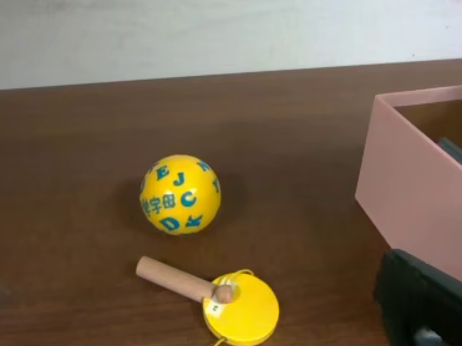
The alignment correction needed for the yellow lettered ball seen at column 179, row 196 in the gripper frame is 7 millimetres left and 114 millimetres down.
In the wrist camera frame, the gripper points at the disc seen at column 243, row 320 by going down.
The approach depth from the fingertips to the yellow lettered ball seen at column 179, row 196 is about 193 millimetres.
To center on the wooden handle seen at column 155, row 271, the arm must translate left.
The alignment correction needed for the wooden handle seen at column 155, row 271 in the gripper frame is 23 millimetres left and 144 millimetres down.
